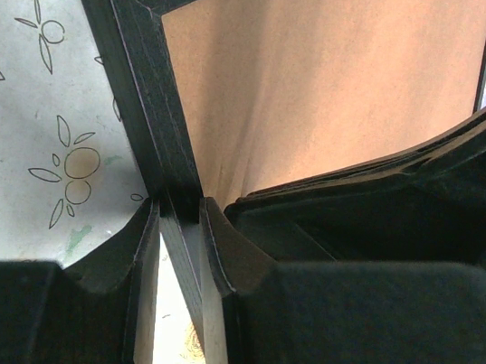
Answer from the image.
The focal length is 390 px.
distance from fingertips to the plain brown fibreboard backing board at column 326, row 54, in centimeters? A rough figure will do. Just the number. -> 11
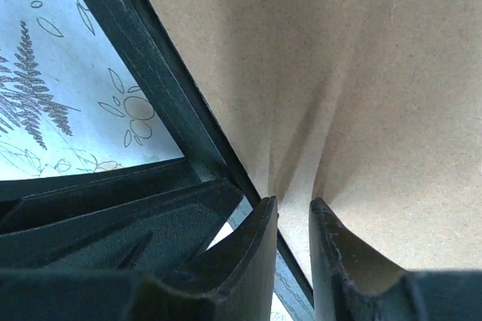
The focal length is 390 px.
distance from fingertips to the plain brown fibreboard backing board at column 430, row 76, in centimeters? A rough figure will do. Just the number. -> 7
